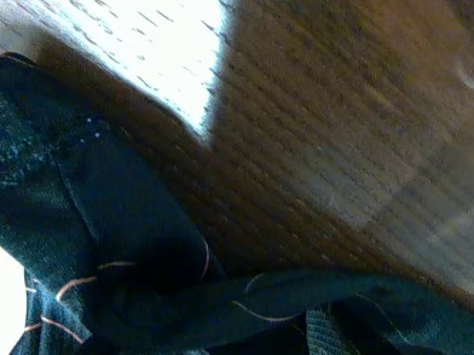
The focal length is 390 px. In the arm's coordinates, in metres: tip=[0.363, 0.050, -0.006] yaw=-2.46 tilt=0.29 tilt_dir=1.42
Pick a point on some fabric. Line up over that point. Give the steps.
Fabric: pixel (142, 319)
Spot straight below the gripper: (231, 309)
Gap right in the image ≈ -0.014 m
Gap up in the image ≈ 0.014 m (measured parallel to the ground, though from here the point appears below the landing spot)
Image right, in the arm's axes = (cos(yaw), sin(yaw)) = (cos(-2.46), sin(-2.46)) = (-0.777, -0.630)
Image up, in the arm's axes = (-sin(yaw), cos(yaw)) = (0.630, -0.777)
Move = gap right × image right + gap up × image up = -0.014 × (-0.777, -0.630) + 0.014 × (0.630, -0.777) = (0.020, -0.002) m
Target = tip + move = (0.363, 0.050) + (0.020, -0.002) = (0.383, 0.048) m
Distance to move = √(0.020² + (-0.002)²) = 0.02010 m
Lined up to begin with (within 0.02 m)? 0.02010 ≥ 0.02, so no
